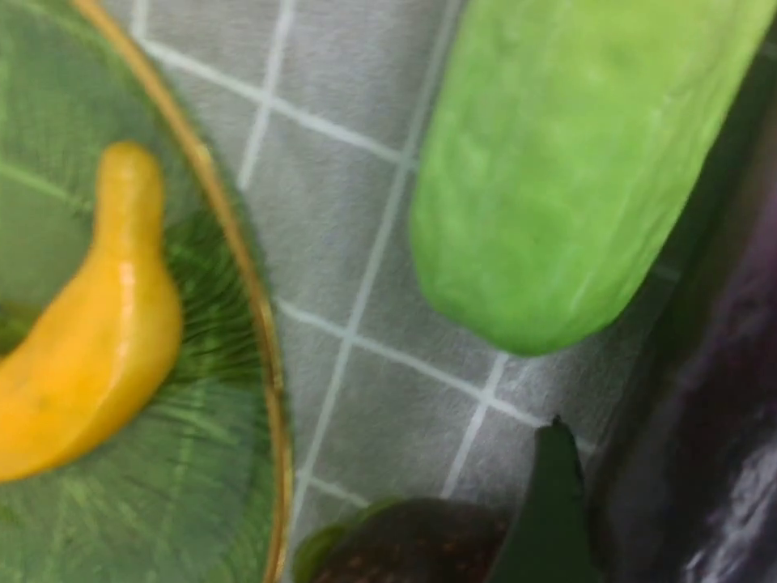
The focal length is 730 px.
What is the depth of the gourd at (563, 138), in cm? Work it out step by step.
True span ≈ 4.7 cm
Opposite edges: (443, 81), (688, 197)
Apparent span = √((688 − 443)² + (197 − 81)²) = 271 px
Distance = focal length × true span ÷ apparent span = 730 × 4.7 ÷ 271 = 12.7 cm
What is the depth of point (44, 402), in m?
0.187
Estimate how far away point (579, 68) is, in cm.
11.3
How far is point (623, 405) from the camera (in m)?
0.147
